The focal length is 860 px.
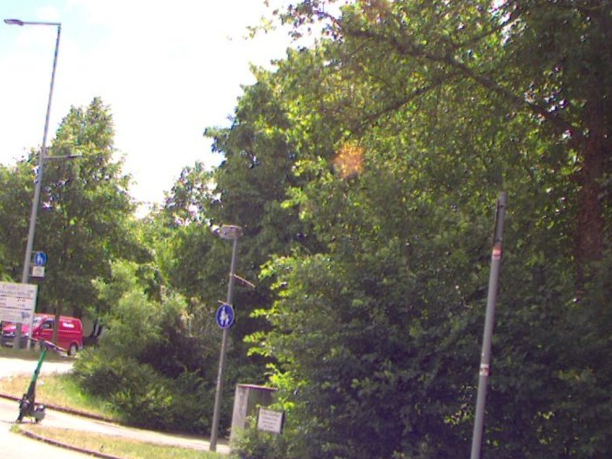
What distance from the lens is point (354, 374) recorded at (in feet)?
30.0

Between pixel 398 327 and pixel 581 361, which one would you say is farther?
pixel 398 327

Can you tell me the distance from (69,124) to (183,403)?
12355 mm

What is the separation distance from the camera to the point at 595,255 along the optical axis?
402 inches

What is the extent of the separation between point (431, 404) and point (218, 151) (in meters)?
20.3

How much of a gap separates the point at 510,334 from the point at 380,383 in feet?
4.75

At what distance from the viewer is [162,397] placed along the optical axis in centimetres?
2000

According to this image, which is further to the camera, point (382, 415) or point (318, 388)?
point (318, 388)

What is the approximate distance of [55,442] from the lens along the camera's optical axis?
9765mm

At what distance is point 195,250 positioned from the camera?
26.8m

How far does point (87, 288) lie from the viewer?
26.8 meters

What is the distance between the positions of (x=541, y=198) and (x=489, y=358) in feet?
9.57

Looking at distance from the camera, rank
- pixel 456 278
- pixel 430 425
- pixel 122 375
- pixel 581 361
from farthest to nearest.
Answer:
pixel 122 375 > pixel 456 278 > pixel 430 425 > pixel 581 361

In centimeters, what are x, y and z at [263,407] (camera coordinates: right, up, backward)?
(-79, -311, -1536)

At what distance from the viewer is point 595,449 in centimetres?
789

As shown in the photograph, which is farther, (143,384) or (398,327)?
(143,384)

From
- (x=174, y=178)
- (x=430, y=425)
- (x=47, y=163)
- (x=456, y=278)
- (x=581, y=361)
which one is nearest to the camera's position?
(x=581, y=361)

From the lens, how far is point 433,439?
8962 millimetres

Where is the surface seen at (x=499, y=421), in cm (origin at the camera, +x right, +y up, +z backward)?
(195, -188, -867)

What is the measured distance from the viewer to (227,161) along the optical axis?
92.2 feet

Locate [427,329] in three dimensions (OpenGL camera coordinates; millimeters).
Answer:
(1327, -1074, -9492)

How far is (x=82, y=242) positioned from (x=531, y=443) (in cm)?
2064

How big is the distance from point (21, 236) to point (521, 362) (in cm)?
2224
